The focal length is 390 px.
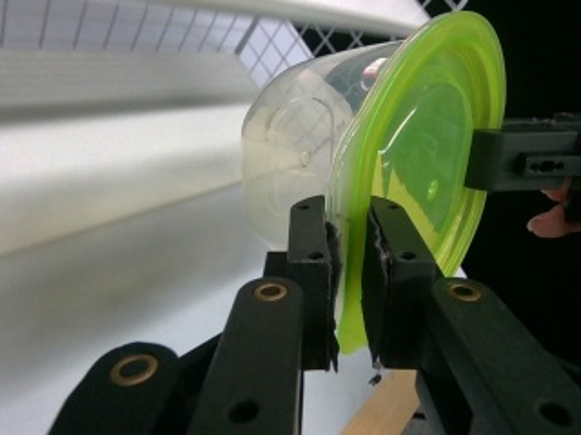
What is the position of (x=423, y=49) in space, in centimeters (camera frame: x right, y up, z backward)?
(3.5, 4.4, -10.1)

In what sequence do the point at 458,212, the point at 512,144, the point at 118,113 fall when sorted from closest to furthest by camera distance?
1. the point at 512,144
2. the point at 458,212
3. the point at 118,113

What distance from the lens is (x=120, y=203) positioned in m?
0.289

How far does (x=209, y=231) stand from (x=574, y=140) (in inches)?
10.31

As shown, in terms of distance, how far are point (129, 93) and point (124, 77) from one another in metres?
0.017

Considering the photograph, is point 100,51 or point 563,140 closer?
point 563,140

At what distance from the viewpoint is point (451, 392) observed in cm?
6.5

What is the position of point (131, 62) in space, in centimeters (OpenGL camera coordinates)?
(-14.3, 14.0, -35.8)

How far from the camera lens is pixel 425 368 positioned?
0.238ft

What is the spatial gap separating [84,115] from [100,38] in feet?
0.302

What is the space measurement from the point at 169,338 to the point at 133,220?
0.302ft

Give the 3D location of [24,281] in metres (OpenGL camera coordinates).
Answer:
(-0.160, -0.039, -0.241)

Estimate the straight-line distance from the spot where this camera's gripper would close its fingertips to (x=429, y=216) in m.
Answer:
0.070

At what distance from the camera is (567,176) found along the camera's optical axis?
0.501 ft

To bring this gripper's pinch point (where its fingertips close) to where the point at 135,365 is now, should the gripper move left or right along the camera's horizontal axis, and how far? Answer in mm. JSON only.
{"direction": "left", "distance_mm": 37}

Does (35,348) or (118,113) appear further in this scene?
(118,113)

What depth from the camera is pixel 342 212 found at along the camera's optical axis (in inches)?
3.87

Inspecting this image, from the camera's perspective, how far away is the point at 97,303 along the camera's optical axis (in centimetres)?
25.9

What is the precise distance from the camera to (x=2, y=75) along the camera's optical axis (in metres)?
0.283

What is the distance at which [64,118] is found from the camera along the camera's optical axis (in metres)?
0.295

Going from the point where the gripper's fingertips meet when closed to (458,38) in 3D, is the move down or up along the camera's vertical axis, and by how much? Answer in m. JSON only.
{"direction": "up", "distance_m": 0.059}

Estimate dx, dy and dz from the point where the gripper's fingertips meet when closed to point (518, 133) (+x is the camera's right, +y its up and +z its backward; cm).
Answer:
(7.4, 4.0, -3.8)

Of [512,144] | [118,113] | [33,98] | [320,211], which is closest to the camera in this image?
[320,211]

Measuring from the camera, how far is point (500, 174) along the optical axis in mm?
156

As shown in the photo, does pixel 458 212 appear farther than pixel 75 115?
No

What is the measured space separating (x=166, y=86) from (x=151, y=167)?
96 mm

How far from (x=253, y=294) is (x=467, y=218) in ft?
0.451
